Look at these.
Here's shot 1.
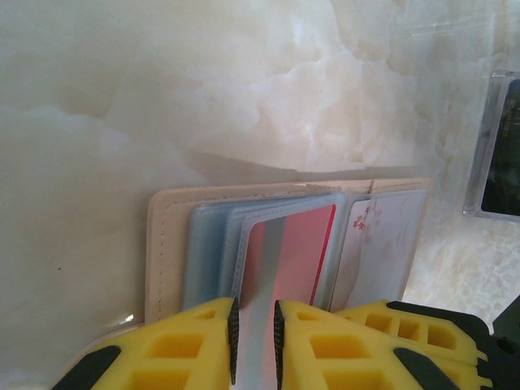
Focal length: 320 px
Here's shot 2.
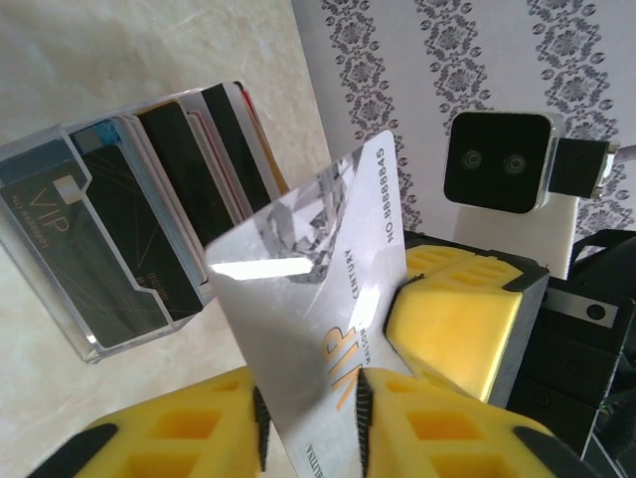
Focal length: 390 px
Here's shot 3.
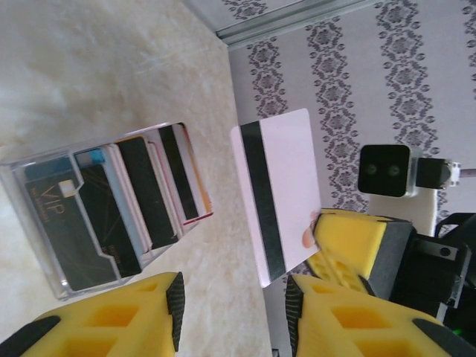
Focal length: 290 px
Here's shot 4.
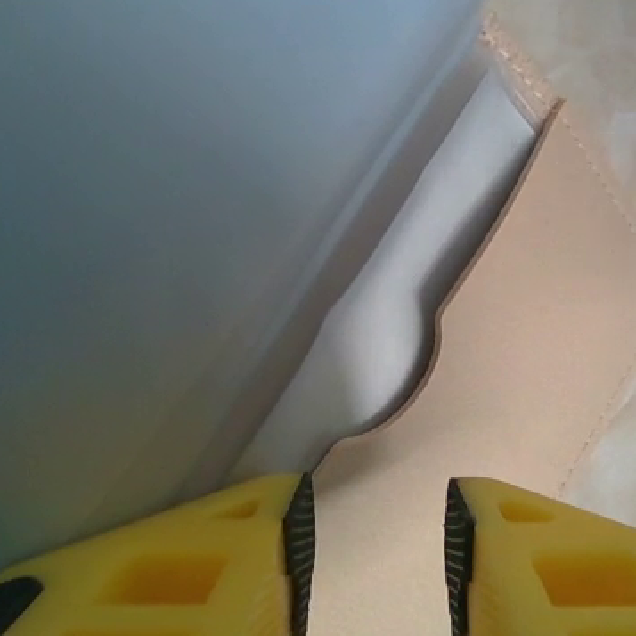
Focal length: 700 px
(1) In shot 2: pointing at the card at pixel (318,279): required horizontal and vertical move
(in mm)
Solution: Right by 1 mm / up by 31 mm
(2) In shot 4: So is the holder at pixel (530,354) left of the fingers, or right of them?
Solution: Right
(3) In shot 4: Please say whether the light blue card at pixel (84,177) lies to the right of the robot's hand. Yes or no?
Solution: No
